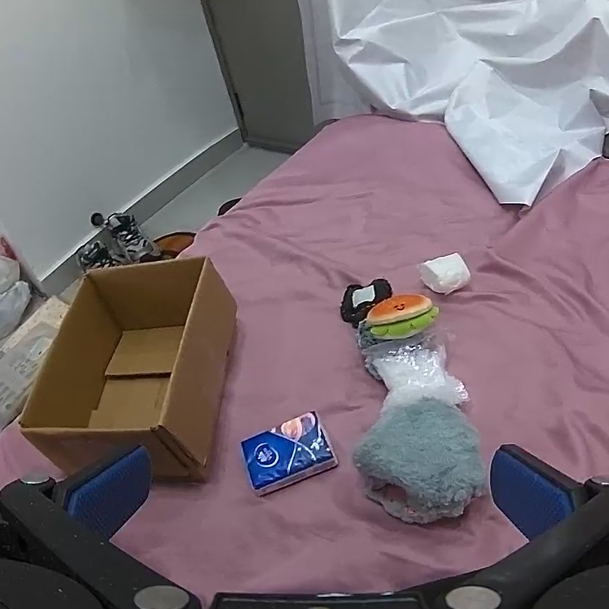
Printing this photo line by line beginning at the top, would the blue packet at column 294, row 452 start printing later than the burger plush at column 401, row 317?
Yes.
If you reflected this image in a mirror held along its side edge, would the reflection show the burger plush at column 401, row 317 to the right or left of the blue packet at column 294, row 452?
Left.
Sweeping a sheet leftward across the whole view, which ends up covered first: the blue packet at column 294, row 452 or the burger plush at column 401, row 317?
The burger plush.
